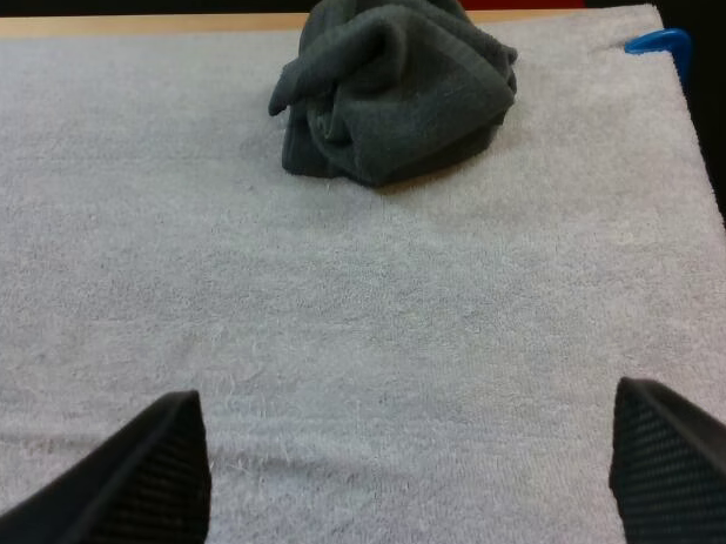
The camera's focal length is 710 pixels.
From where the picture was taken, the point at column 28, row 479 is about 36.3 centimetres away.
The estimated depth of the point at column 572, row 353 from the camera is 38.6 centimetres.
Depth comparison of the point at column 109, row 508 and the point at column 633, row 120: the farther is the point at column 633, row 120.
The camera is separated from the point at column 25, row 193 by 53.6 centimetres.
